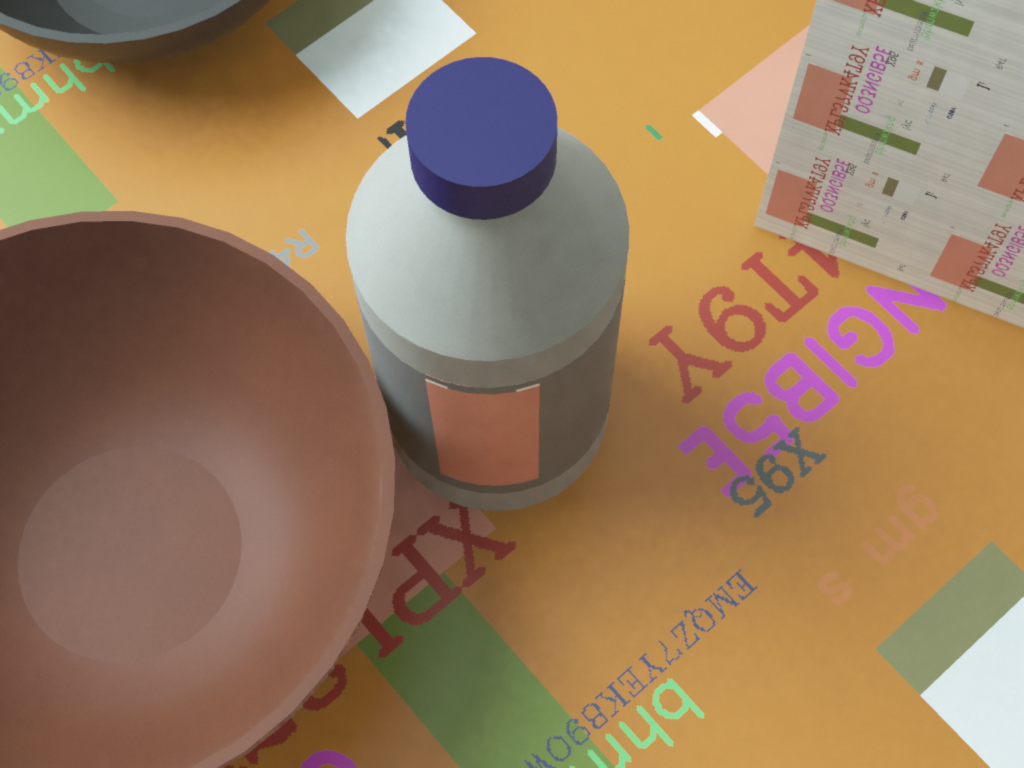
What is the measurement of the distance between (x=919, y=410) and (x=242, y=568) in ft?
0.640

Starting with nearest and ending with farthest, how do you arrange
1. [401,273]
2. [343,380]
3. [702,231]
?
[401,273] < [343,380] < [702,231]

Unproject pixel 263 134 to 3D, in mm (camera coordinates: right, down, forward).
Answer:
(-77, -78, 469)

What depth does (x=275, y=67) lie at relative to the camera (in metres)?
0.479

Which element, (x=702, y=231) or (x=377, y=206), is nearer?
(x=377, y=206)

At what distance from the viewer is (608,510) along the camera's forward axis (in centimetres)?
42.0

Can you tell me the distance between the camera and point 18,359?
1.367ft

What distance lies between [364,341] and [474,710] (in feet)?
0.369

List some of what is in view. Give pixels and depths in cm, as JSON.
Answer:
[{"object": "bottle", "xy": [490, 287], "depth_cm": 31.5}]

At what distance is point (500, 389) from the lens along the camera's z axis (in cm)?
34.0

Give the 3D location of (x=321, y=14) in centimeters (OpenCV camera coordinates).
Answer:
(-6.1, -11.9, 48.7)

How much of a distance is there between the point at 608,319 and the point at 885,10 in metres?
0.096

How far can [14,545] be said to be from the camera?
1.356 ft

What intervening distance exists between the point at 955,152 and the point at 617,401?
11.5 centimetres

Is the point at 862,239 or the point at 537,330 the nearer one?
the point at 537,330

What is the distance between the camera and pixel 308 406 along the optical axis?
0.409 metres

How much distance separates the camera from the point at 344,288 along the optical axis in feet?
1.469

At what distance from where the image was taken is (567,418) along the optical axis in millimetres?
372
